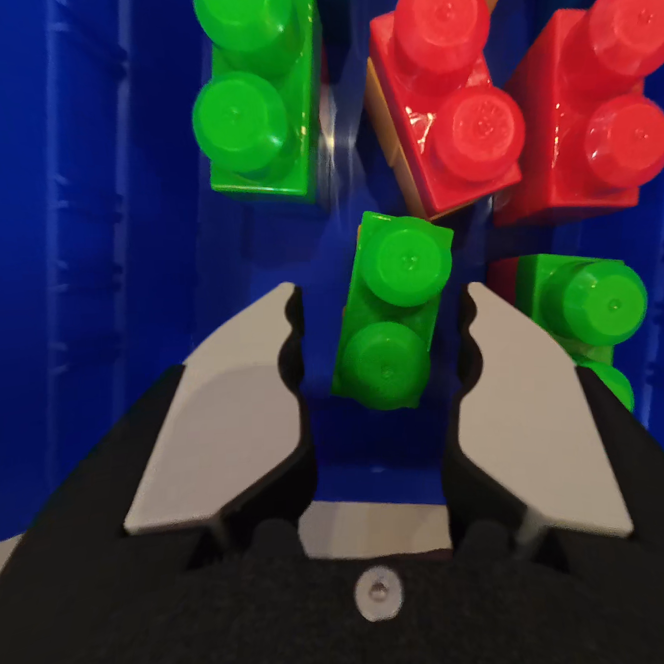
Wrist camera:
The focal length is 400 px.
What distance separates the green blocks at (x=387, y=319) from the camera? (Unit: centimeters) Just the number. 12.9
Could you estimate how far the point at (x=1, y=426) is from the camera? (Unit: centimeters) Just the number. 11.4
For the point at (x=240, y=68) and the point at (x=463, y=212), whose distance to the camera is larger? point at (x=463, y=212)
